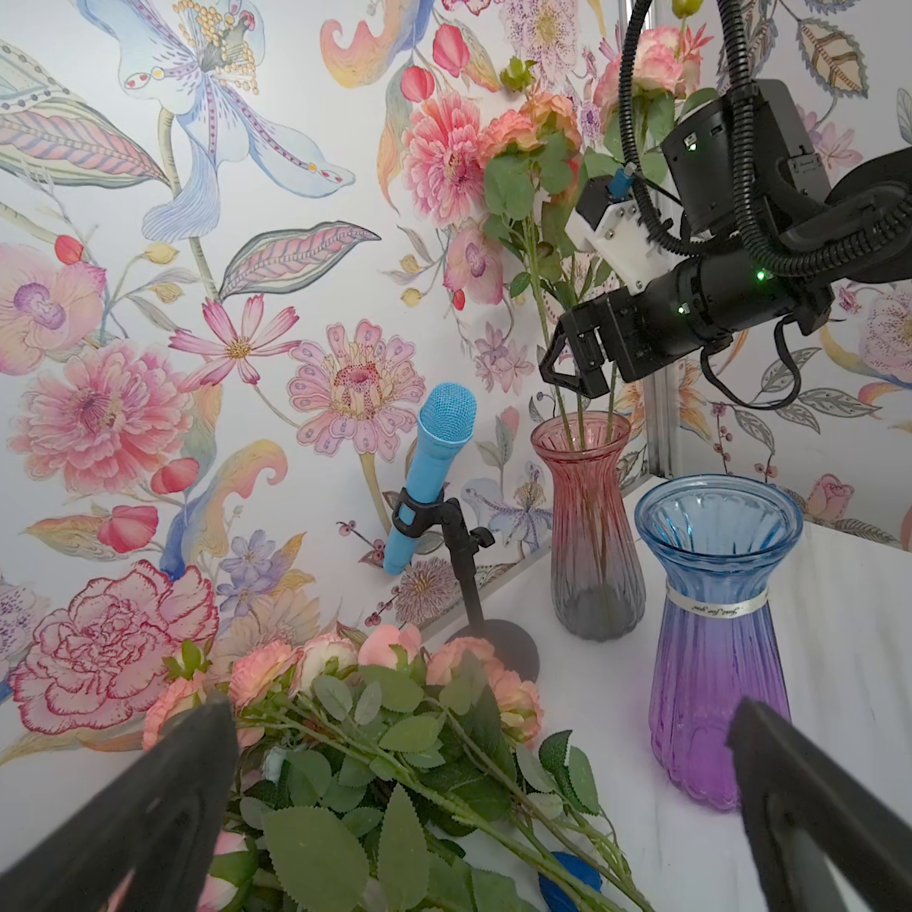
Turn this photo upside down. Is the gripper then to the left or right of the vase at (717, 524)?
Right.

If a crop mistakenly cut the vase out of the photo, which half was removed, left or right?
Right.

